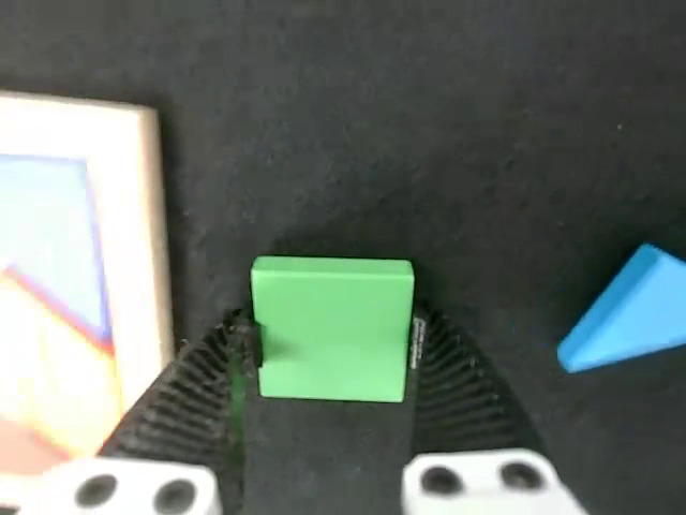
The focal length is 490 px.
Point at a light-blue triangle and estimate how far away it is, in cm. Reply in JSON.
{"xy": [626, 311], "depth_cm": 11.5}
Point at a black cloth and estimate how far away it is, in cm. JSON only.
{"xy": [429, 130], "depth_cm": 10.8}
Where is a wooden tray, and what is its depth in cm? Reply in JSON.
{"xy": [151, 215], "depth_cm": 11.3}
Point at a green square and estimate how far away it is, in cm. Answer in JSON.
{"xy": [332, 311], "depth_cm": 11.4}
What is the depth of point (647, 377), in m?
0.135
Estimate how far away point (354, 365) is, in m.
0.120
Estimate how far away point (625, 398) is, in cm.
13.8
